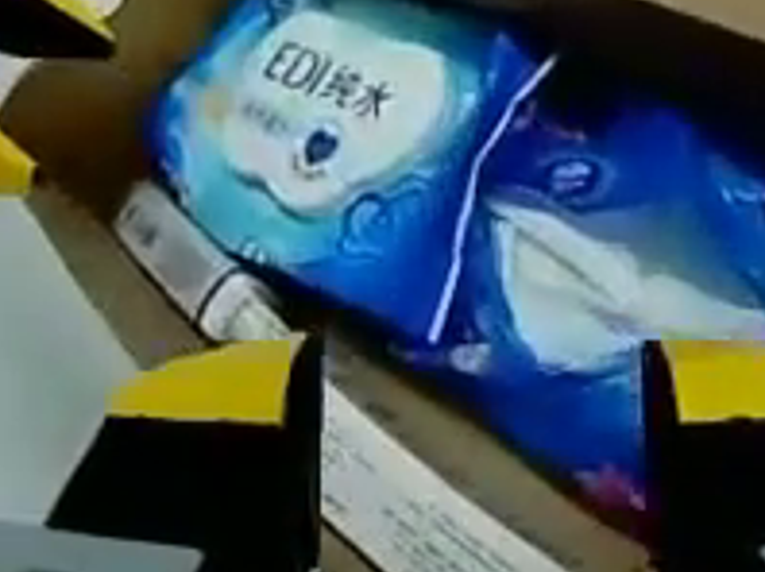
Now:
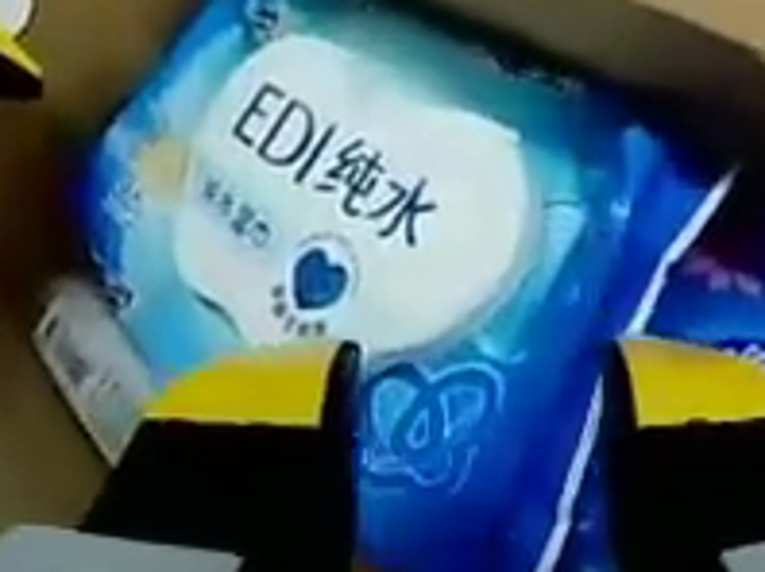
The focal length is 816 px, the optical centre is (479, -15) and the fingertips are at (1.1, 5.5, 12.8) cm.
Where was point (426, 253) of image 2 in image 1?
[385, 121]
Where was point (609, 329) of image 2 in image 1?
[480, 145]
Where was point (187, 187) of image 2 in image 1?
[231, 110]
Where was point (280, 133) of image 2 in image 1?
[295, 69]
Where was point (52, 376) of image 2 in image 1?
[127, 247]
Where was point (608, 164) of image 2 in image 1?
[492, 61]
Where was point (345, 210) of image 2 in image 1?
[337, 105]
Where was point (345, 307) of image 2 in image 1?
[336, 158]
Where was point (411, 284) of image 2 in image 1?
[375, 140]
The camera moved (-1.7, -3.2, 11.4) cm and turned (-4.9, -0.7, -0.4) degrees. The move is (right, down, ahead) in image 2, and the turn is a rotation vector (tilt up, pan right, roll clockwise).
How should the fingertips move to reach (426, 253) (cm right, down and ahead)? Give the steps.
Match in image 1: (385, 121)
Lens distortion: small
With the camera's turn undone = (385, 121) rotated by (4.9, 0.7, 0.4) degrees = (395, 49)
Disparity in y = 49 - 253 = -204 px
Pixels from centre = 49 - (-15) = 64 px
Depth = (focal length * move down - pixels from centre * move ahead) / disparity = (816 * (-3.2) - 64 * 11.4) / (-204) = (-2611.2 - 729.6) / (-204) = -3340.8 / (-204) = 16.4 cm
Right of the camera ~ -1.1 cm
Down from the camera ~ 5.6 cm
From the fingertips = (right, down, depth) - fingertips = (-1.1, 5.6, 16.4) - (1.1, 5.5, 12.8) = (-2.2, 0.1, 3.6) cm
Would closing now pinch that exact spot? no
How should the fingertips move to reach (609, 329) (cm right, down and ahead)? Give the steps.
Match in image 1: (480, 145)
Lens distortion: too large to triangulate
Estimated depth ~ 12.8 cm
Right of the camera ~ 2.2 cm
Down from the camera ~ 5.8 cm
From the fingertips = (right, down, depth) - fingertips = (2.2, 5.8, 12.8) - (1.1, 5.5, 12.8) = (1.1, 0.3, 0.0) cm
Would closing now pinch that exact spot? yes
